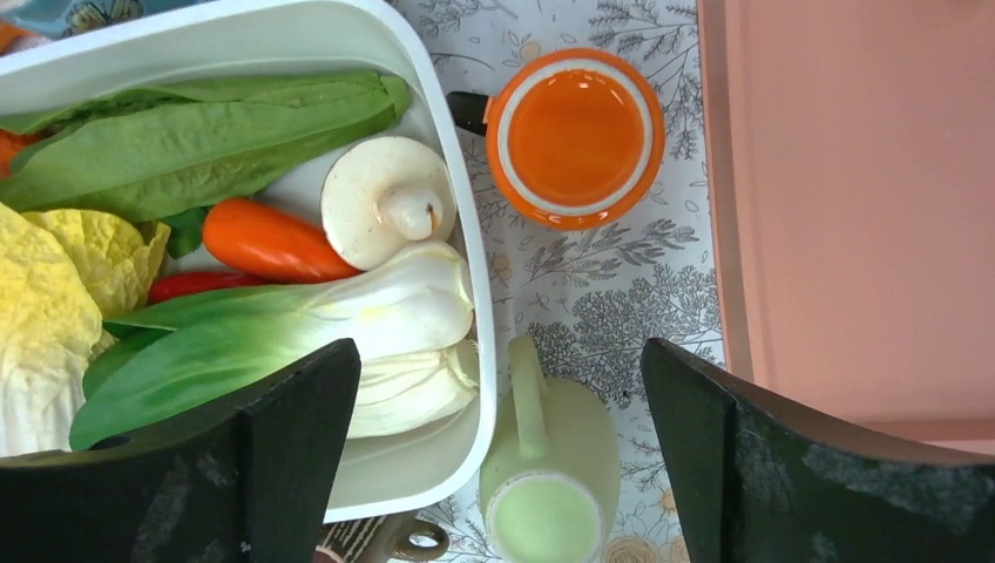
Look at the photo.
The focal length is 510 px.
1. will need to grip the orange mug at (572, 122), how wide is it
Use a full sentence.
The orange mug at (572, 122) has a width of 8.1 cm.
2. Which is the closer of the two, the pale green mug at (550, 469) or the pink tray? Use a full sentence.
From the camera's viewpoint, the closer of the pale green mug at (550, 469) and the pink tray is the pale green mug.
